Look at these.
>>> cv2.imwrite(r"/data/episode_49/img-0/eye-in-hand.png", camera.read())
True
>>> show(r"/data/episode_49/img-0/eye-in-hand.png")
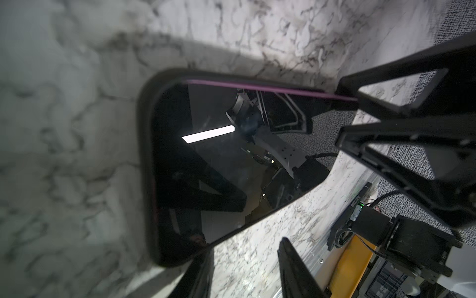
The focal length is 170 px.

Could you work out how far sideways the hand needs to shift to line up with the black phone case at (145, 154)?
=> left: 3 cm
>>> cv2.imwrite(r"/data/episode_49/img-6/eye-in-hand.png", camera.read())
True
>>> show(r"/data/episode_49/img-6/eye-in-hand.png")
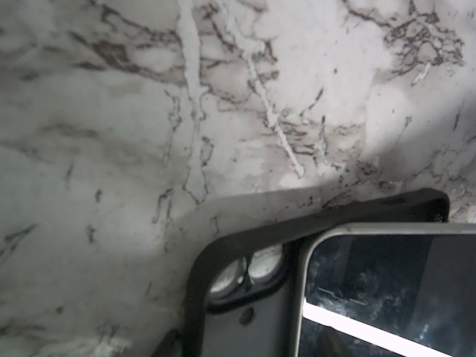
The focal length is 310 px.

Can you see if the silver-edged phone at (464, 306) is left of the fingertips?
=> no
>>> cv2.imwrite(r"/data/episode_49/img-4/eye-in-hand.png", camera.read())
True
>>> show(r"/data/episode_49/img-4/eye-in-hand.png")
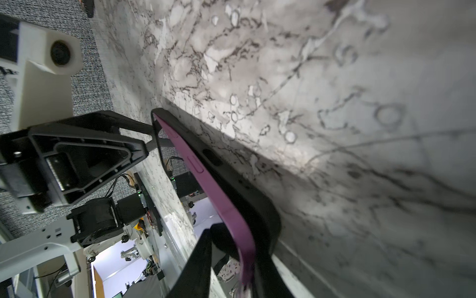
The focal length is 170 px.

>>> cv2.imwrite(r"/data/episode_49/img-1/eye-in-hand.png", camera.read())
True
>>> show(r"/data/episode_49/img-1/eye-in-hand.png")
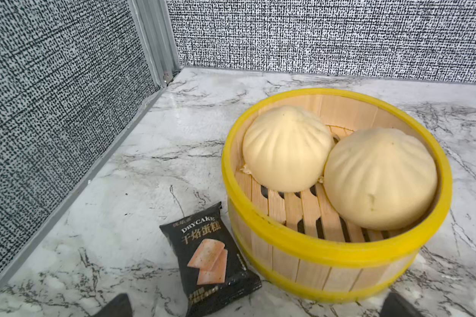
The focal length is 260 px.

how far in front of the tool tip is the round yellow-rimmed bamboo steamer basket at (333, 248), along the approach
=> 4 cm
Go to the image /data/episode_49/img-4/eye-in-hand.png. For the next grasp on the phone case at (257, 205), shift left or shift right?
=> right
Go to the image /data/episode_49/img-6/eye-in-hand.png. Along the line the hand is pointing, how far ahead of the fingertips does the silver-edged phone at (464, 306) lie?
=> 3 cm
